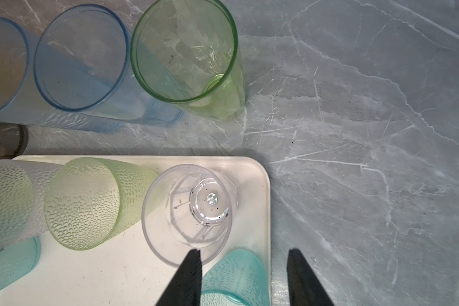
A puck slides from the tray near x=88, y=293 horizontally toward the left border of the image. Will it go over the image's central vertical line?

No.

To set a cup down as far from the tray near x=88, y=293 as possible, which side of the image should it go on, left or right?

Right.

